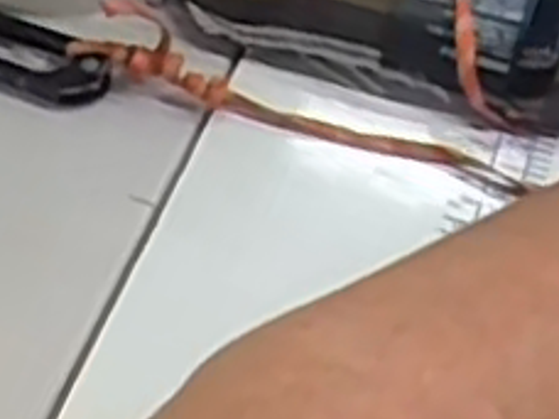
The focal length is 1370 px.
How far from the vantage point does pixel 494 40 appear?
366mm

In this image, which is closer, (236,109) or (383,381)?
(383,381)

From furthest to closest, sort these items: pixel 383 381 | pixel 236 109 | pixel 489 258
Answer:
pixel 236 109
pixel 489 258
pixel 383 381

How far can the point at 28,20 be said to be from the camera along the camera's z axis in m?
0.374

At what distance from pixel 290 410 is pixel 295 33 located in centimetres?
16.1

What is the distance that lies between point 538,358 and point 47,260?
0.452 ft

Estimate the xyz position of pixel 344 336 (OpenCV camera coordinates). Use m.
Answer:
(0.011, 0.022, 0.243)

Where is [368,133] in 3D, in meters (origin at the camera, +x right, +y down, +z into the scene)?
(0.023, -0.020, 0.359)

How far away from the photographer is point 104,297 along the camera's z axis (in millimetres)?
326

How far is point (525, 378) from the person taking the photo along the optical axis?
24.2 cm

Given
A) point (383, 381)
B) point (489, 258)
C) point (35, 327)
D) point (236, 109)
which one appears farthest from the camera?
point (236, 109)

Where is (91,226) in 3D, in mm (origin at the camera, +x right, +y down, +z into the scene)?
(-46, 4, 340)

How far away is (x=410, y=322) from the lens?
0.247 metres

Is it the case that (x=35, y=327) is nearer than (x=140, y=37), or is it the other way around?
(x=35, y=327)

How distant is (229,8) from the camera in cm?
37.6

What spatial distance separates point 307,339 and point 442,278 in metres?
0.032

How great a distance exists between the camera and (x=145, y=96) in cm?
36.0

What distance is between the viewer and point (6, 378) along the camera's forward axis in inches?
12.43

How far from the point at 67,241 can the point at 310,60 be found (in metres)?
0.083

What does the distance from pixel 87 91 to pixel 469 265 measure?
0.437ft

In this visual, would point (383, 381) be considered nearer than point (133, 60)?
Yes

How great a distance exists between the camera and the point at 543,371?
0.244 m
